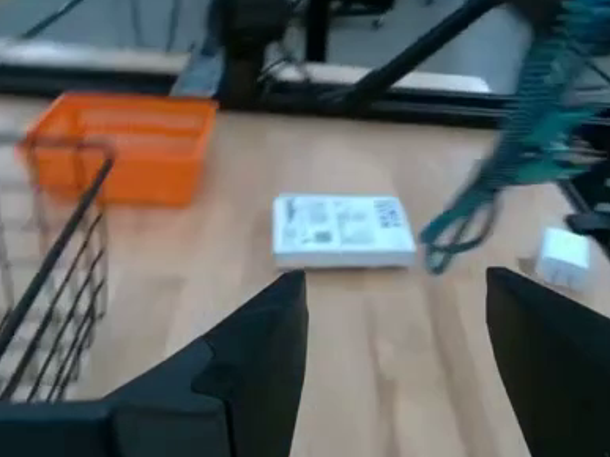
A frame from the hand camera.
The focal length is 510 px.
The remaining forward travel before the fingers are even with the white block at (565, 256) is 28.5 centimeters.
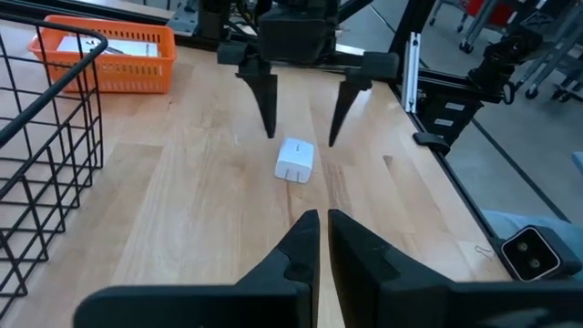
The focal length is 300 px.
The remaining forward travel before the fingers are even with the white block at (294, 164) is 20.7 centimeters.
